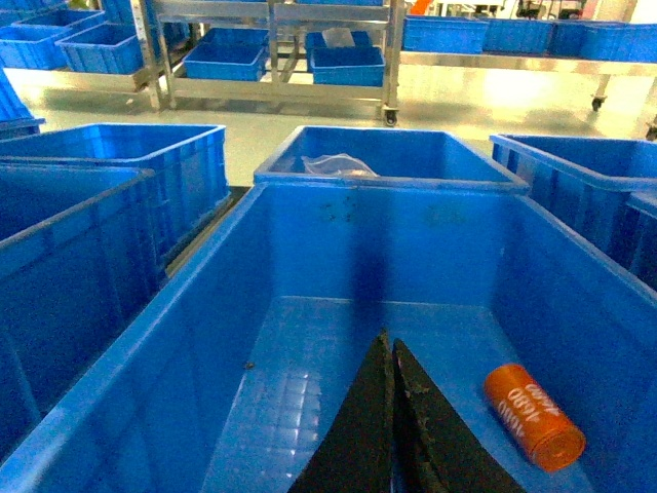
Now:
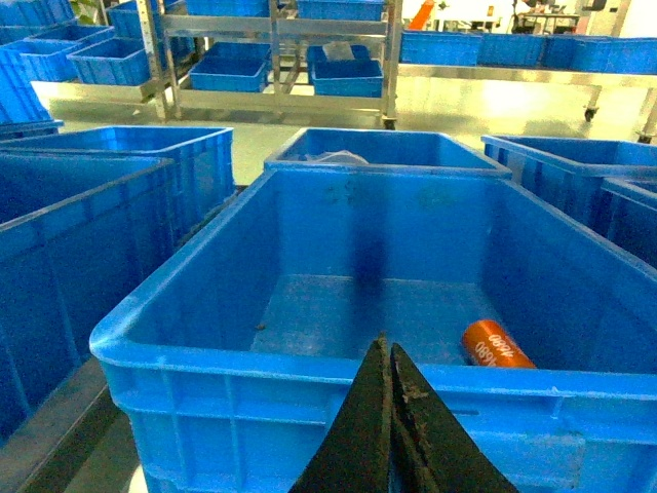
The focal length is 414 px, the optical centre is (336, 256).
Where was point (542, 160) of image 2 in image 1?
[558, 168]
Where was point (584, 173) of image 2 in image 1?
[607, 186]
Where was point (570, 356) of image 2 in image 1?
[604, 423]
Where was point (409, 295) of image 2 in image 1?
[413, 322]
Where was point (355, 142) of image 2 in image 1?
[355, 142]
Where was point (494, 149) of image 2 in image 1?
[503, 151]
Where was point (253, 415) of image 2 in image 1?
out of view
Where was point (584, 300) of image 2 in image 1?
[624, 361]
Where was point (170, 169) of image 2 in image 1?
[151, 182]
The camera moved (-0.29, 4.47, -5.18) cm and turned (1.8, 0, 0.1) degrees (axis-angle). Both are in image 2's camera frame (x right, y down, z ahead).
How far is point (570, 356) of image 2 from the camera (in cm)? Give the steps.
Same point in image 1: (604, 423)
Lens distortion: small
Without the rotation = (604, 423) rotated by (-1.8, 0, -0.1) degrees = (608, 438)
Shift in y = 438 - 356 = 82 px
Pixels from centre = 438 - 256 = 182 px
Depth = (focal length · move down - pixels from centre · move ahead) / shift = (414 · 4.47 - 182 · (-5.18)) / 82 = (1850.58 - (-942.76)) / 82 = 2793.34 / 82 = 34.1 cm
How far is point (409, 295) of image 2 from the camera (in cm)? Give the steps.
Same point in image 1: (413, 322)
Lens distortion: small
Without the rotation = (413, 322) rotated by (-1.8, 0, -0.1) degrees = (414, 335)
Shift in y = 335 - 295 = 40 px
Pixels from centre = 335 - 256 = 79 px
Depth = (focal length · move down - pixels from centre · move ahead) / shift = (414 · 4.47 - 79 · (-5.18)) / 40 = (1850.58 - (-409.22)) / 40 = 2259.8 / 40 = 56.5 cm
